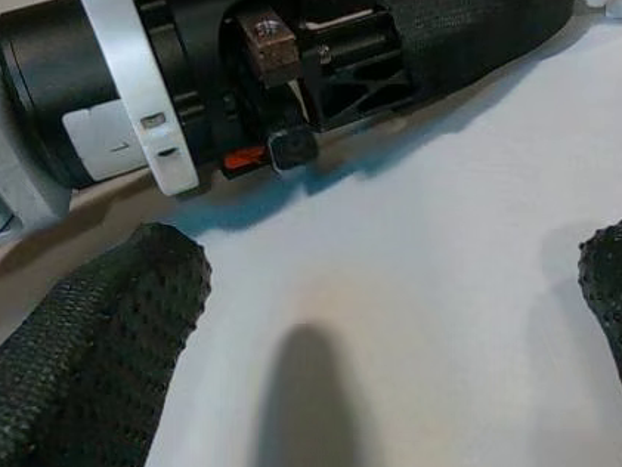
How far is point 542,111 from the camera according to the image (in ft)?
0.467

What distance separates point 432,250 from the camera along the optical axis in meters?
0.130

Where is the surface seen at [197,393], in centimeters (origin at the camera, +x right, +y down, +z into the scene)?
(-2.4, 3.4, 13.0)

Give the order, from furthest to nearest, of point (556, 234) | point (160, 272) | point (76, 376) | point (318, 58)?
point (318, 58) → point (556, 234) → point (160, 272) → point (76, 376)

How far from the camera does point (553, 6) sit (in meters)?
0.150

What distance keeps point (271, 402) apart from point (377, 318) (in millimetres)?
27

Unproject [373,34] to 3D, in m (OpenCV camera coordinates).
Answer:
(0.016, -0.051, 0.151)

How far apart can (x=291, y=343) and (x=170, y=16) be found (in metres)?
0.074

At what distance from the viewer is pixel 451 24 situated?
14.3 cm

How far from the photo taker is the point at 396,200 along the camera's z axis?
143 mm

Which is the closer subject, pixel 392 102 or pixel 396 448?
pixel 396 448

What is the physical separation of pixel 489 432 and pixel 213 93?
97 mm

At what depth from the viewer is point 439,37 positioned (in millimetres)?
142

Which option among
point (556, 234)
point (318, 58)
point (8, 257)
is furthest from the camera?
point (8, 257)

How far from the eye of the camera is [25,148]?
0.434 ft

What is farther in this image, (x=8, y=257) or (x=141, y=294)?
(x=8, y=257)

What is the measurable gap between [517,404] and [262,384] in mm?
51

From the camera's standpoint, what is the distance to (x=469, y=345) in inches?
4.41

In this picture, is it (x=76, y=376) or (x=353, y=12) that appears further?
(x=353, y=12)

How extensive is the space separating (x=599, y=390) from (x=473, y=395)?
0.069 ft

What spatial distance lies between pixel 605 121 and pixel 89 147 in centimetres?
11.8

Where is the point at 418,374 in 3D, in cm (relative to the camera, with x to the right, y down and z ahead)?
(2.0, 2.6, 11.3)

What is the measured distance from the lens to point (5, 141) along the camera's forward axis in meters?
0.125
